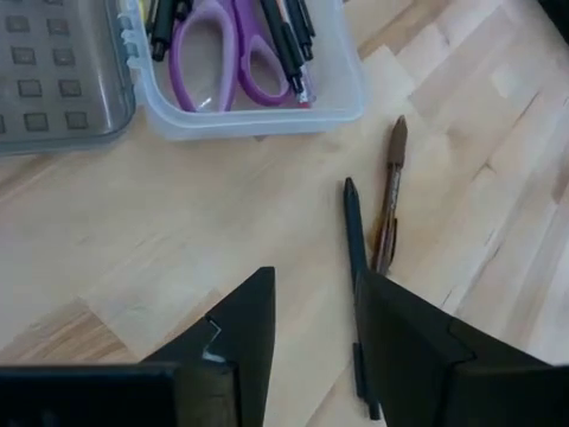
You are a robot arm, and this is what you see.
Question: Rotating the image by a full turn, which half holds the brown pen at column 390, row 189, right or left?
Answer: right

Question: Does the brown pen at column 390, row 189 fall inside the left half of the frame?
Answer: no

